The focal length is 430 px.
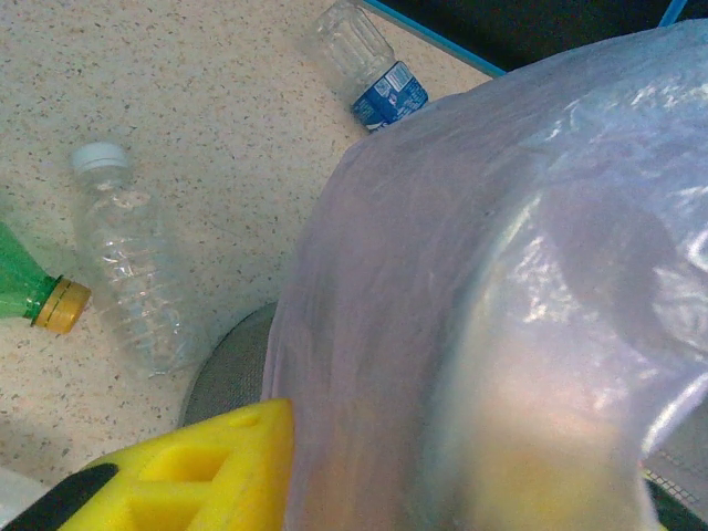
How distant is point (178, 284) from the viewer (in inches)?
12.32

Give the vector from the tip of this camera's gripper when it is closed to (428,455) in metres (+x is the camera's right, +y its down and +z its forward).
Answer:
(0.008, -0.011, -0.040)

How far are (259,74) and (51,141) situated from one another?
17.7 cm

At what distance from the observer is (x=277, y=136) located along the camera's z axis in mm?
382

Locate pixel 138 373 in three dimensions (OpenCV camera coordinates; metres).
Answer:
(-0.145, 0.073, 0.288)

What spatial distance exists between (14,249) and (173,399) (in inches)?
5.27

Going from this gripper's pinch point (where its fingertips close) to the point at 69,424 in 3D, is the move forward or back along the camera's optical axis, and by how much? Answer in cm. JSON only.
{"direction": "forward", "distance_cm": 16.9}

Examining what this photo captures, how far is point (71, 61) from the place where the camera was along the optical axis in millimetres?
304

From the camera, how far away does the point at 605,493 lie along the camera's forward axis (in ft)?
0.18

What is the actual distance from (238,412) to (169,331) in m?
0.25

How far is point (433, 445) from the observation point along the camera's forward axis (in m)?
0.05

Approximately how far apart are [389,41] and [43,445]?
0.48m

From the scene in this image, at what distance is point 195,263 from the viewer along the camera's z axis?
1.057 ft

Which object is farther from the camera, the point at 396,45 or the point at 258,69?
the point at 396,45

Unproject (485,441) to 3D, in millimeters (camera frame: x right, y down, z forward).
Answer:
(16, 21, 52)

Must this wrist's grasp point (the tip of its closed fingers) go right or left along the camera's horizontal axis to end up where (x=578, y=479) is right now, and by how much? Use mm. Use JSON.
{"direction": "right", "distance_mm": 26}

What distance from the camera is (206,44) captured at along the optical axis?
0.36 meters

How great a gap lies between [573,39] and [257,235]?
1.662ft

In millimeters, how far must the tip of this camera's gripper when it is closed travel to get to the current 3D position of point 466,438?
45

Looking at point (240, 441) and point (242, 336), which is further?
point (242, 336)

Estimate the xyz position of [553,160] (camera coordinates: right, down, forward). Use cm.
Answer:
(2.8, -1.4, 5.9)

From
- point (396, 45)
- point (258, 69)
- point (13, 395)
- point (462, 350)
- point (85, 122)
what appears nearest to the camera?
point (462, 350)

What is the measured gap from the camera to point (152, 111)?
0.33 m

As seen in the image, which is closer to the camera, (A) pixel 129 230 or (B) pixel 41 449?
(B) pixel 41 449

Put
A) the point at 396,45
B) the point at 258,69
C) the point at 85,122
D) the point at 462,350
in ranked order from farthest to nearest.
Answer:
the point at 396,45, the point at 258,69, the point at 85,122, the point at 462,350

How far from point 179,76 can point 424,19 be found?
334mm

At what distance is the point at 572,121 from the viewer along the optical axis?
6.2 centimetres
